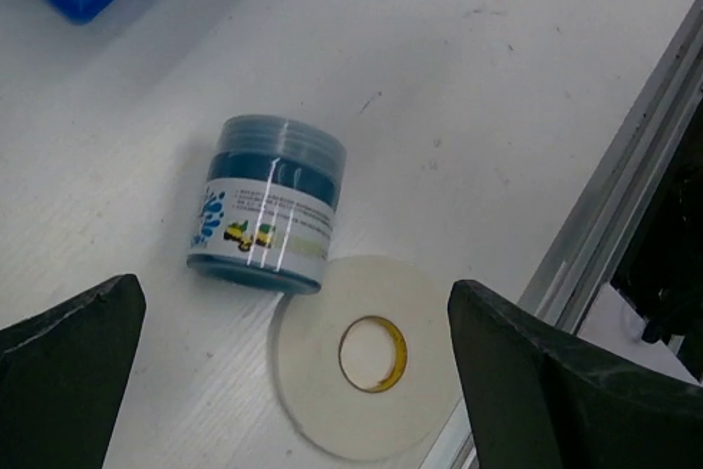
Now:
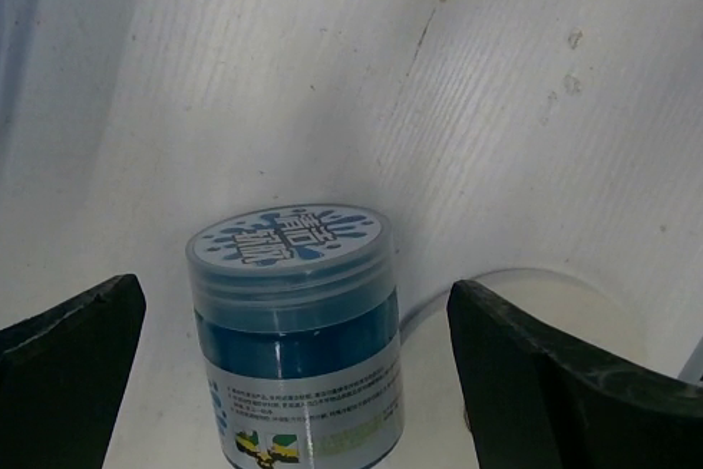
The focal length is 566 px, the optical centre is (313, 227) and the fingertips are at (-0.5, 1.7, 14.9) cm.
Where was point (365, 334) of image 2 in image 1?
[327, 190]
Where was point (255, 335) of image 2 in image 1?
[269, 156]
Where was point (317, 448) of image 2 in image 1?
[288, 242]
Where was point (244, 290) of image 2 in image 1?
[270, 129]
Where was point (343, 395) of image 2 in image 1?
[310, 214]
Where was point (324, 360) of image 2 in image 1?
[307, 185]
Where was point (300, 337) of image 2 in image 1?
[297, 164]
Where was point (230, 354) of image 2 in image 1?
[248, 167]
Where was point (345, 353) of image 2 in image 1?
[317, 189]
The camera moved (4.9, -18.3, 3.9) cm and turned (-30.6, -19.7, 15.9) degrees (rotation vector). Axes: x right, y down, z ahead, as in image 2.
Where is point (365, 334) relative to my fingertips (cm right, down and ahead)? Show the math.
Match in image 1: (327, 190)
Lens distortion: small
Corrected for the turn = (327, 190) rotated by (30.6, 19.7, -15.9) degrees = (494, -213)
Parallax in y = -213 − 334 = -547 px
Pixels from centre = -213 − 227 = -440 px
Depth = (focal length × move down − pixels from centre × move ahead) / parallax = (566 × (-18.3) − (-440) × 3.9) / (-547) = (-10357.8 − (-1716)) / (-547) = -8641.8 / (-547) = 15.8 cm
Right of the camera = (x − centre x) × depth / focal length = (365 − 313) × 15.8 / 566 = 1.5 cm
Down from the camera = (y − centre y) × depth / focal length = (334 − 227) × 15.8 / 566 = 3.0 cm
Offset = (right, down, depth) − fingertips = (1.5, 3.0, 15.8) − (-0.5, 1.7, 14.9) = (2.0, 1.3, 0.9) cm
If I closed now, would that point be between the fingertips? maybe
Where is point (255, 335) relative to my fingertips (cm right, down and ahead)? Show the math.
Match in image 1: (269, 156)
Lens distortion: small
Corrected for the turn = (269, 156) rotated by (30.6, 19.7, -15.9) degrees = (409, -229)
Parallax in y = -229 − 335 = -564 px
Pixels from centre = -229 − 227 = -456 px
Depth = (focal length × move down − pixels from centre × move ahead) / parallax = (566 × (-18.3) − (-456) × 3.9) / (-564) = (-10357.8 − (-1778.4)) / (-564) = -8579.4 / (-564) = 15.2 cm
Right of the camera = (x − centre x) × depth / focal length = (255 − 313) × 15.2 / 566 = -1.6 cm
Down from the camera = (y − centre y) × depth / focal length = (335 − 227) × 15.2 / 566 = 2.9 cm
Offset = (right, down, depth) − fingertips = (-1.6, 2.9, 15.2) − (-0.5, 1.7, 14.9) = (-1.1, 1.2, 0.3) cm
If I closed now, would that point be between the fingertips? maybe
